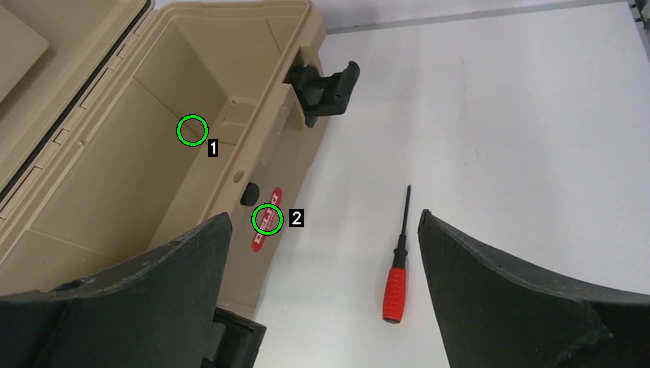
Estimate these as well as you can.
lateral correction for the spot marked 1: left
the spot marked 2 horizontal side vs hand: left
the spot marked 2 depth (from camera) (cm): 37.5
